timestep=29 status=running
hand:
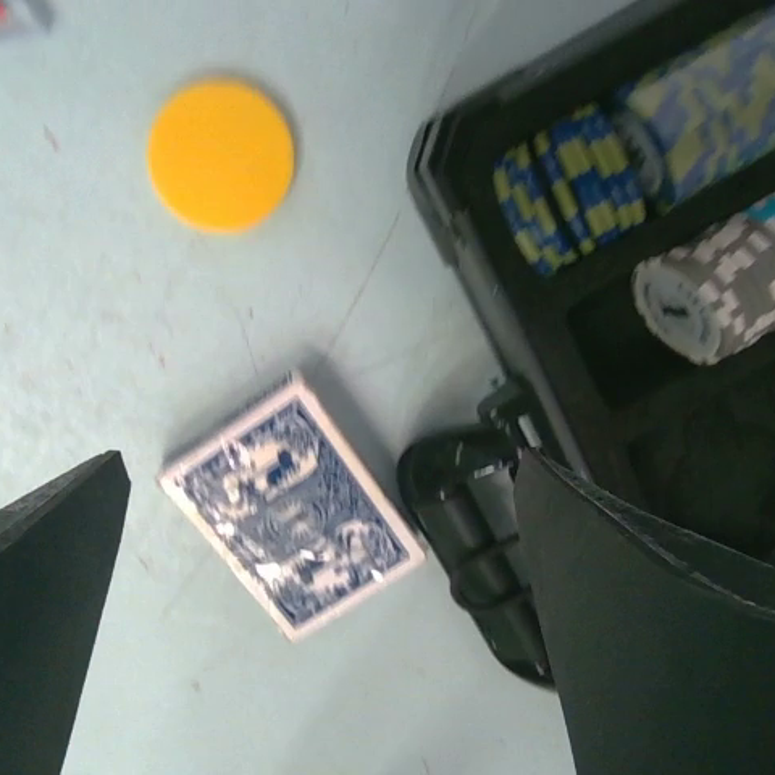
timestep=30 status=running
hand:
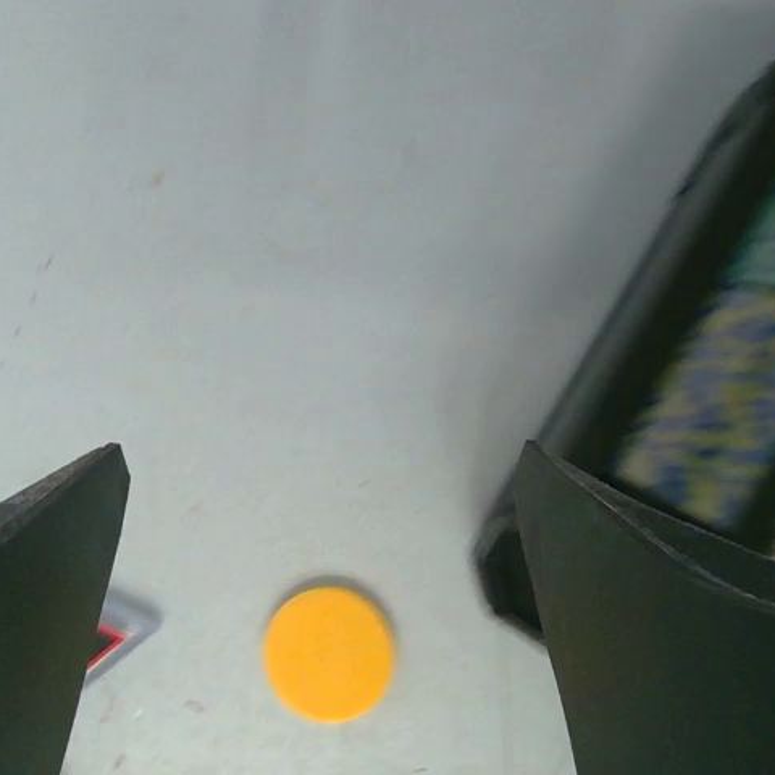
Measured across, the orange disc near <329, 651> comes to 5.0 centimeters.
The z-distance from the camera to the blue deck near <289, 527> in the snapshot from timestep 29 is 26.4 centimeters.
